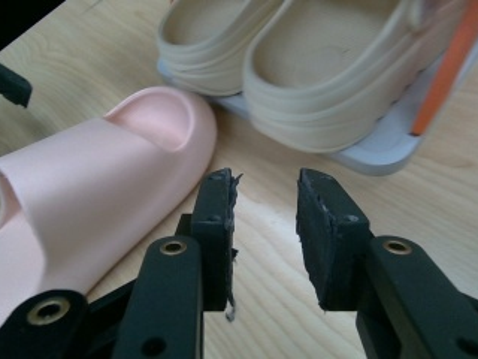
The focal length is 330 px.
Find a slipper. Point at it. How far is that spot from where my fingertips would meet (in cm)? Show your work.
Where the fingertips would meet: pixel (265, 198), depth ≈ 11.2 cm
Slipper: pixel (91, 184), depth ≈ 19.4 cm
Forward = object depth - fingertip depth = 19.4 - 11.2 = 8.2 cm
Right of the fingertips ≈ -9.7 cm
Down from the fingertips ≈ -0.3 cm
Total distance = sqrt(forward^2 + right^2 + down^2) = sqrt(8.2^2 + (-9.7)^2 + (-0.3)^2) = 12.7 cm
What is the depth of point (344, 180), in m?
0.208
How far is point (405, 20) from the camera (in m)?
0.172
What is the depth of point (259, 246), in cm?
20.3
